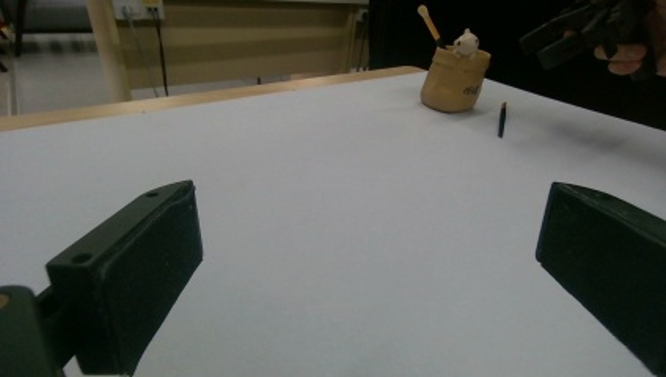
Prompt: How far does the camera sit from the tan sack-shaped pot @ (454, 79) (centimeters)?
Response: 44.7

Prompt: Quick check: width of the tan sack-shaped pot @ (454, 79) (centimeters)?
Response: 7.5

